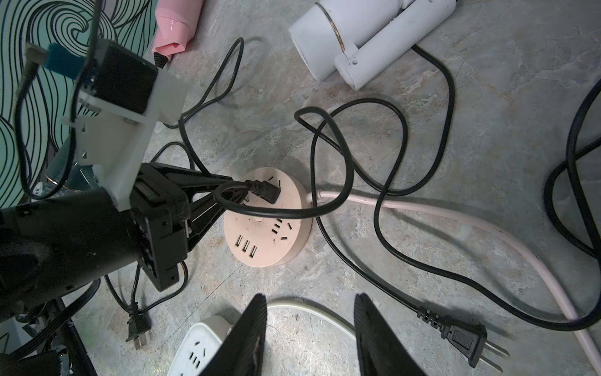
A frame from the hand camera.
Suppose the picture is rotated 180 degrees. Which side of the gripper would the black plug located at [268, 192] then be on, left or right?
Right

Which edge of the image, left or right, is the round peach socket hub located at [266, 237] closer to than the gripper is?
Left

